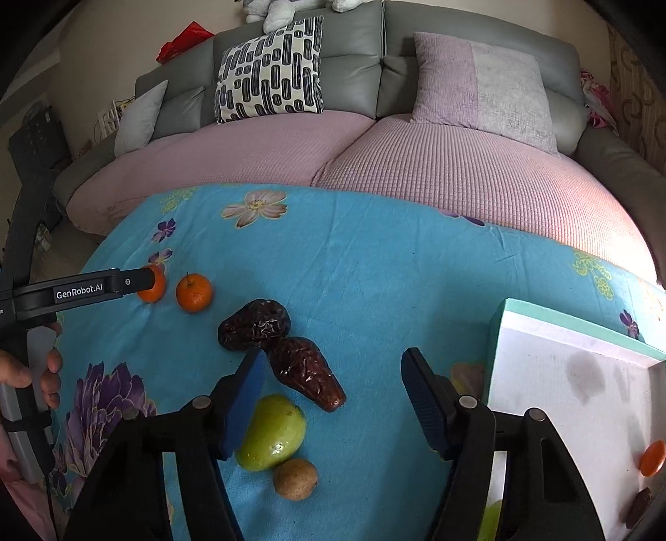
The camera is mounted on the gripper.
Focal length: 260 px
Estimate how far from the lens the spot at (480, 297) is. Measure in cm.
18.8cm

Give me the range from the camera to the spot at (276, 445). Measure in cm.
11.4cm

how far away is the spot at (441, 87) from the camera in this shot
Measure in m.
0.436m

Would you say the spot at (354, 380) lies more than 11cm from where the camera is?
yes

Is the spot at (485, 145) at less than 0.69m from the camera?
yes

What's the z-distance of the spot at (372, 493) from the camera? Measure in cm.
11.0cm

